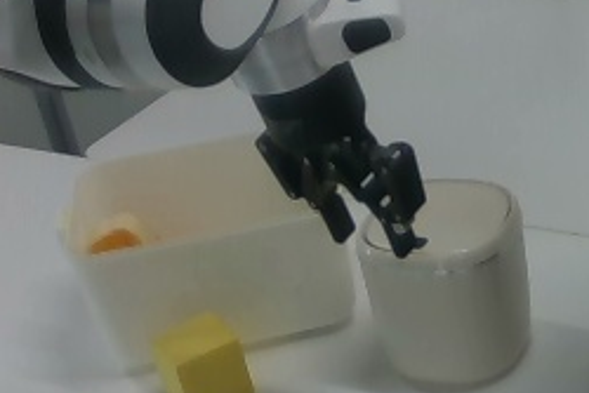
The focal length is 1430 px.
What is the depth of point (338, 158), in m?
1.04
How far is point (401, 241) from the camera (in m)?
1.09
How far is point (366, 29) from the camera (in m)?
0.97
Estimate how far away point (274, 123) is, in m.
1.01
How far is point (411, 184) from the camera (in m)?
1.04
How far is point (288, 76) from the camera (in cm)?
96.8
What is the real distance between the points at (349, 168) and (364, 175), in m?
0.01
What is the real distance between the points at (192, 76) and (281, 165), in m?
0.23
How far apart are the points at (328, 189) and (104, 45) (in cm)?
28.3
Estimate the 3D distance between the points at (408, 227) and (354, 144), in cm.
8.8
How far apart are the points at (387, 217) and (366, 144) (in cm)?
6.0
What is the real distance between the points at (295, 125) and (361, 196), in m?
0.08
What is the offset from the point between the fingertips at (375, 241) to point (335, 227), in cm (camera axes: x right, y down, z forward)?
-3.2, -1.1, 0.5
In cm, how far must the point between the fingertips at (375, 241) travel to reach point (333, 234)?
3.5
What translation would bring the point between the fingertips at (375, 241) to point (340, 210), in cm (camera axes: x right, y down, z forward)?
-2.8, -2.4, 0.6
